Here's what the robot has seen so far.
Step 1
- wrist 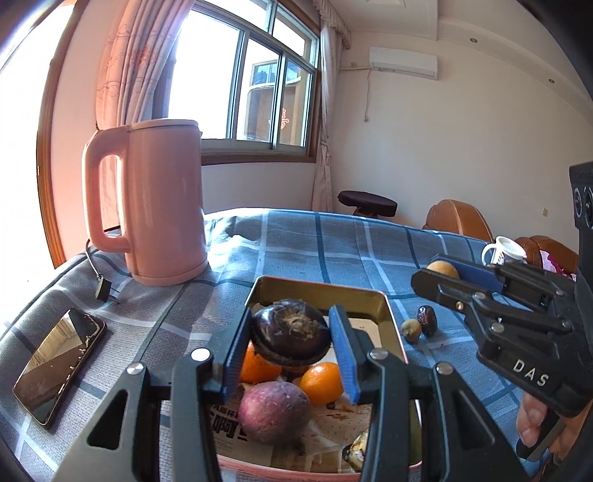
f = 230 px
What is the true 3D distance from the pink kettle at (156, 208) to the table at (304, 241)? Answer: 10.3 in
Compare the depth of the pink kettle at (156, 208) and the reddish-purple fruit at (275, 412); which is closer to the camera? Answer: the reddish-purple fruit
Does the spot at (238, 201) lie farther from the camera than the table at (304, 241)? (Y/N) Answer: Y
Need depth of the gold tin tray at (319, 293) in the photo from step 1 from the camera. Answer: 10.3 in
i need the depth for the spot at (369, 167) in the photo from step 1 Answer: 93.0 in
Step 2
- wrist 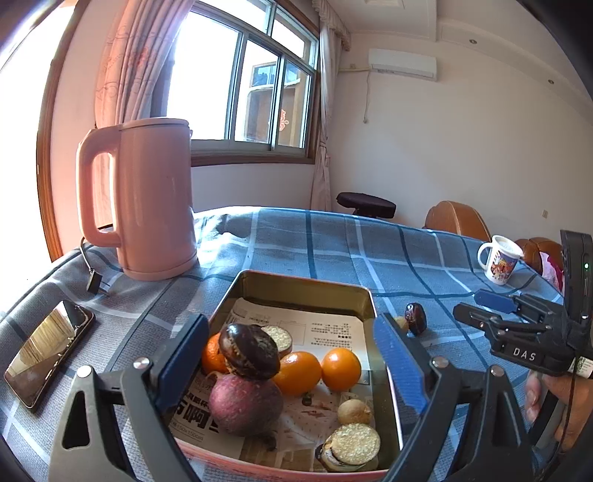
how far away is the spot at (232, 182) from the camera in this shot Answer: 55.4 in
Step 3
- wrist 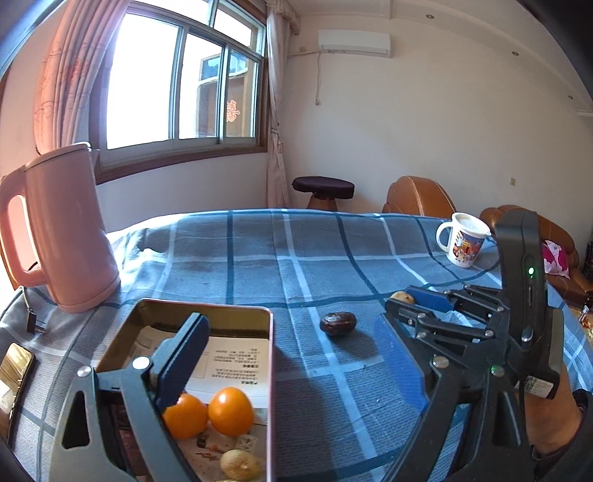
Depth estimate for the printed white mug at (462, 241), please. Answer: 14.8 in
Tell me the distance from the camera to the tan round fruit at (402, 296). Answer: 8.0 in
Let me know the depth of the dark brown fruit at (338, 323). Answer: 9.1 in
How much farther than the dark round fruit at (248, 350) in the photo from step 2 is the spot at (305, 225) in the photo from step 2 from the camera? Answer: 12.8 in
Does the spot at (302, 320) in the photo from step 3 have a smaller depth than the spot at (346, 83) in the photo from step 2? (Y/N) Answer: Y
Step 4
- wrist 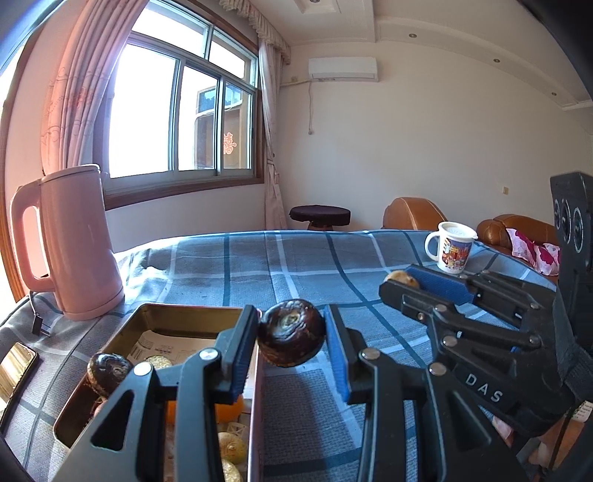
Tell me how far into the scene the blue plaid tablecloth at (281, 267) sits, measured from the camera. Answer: 16.3 in
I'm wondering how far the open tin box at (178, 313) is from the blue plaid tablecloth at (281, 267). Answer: 8.6 in
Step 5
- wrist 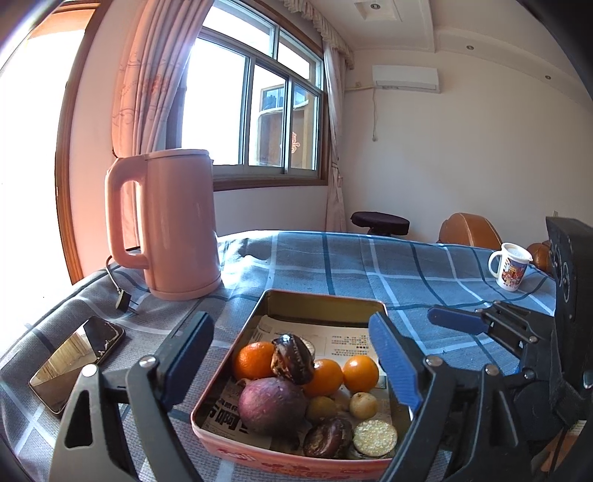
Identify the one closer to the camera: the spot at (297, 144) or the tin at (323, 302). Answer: the tin at (323, 302)
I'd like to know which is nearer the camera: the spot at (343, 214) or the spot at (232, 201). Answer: the spot at (232, 201)
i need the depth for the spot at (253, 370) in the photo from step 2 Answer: 4.6 in
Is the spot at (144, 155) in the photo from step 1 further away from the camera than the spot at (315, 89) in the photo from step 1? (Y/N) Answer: N
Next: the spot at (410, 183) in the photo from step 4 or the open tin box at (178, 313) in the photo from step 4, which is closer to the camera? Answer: the open tin box at (178, 313) in the photo from step 4
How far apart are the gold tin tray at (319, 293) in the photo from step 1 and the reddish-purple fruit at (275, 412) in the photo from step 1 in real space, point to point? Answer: 6.4 in
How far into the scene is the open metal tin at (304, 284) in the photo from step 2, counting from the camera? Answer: 10.1 in
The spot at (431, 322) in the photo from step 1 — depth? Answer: 9.3 in
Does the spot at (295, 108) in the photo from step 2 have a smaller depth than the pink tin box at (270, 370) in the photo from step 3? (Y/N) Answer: N
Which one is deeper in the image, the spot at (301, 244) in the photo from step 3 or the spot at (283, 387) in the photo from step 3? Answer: the spot at (301, 244) in the photo from step 3
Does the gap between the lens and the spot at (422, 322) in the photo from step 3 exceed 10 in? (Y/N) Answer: N
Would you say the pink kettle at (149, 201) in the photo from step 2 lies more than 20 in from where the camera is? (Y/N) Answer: N
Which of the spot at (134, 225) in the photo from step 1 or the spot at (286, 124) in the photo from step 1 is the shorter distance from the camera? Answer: the spot at (134, 225) in the photo from step 1
